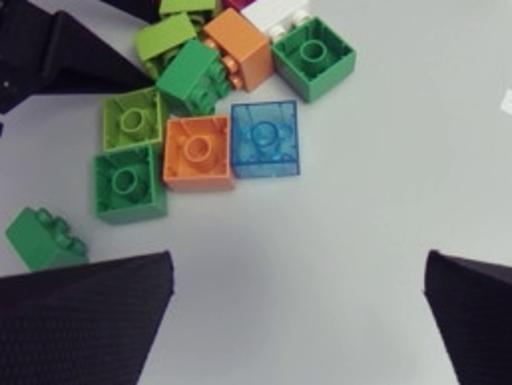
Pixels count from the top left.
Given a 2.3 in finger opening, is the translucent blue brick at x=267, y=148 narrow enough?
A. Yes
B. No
A

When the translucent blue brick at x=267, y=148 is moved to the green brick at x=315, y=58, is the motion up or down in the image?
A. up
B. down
A

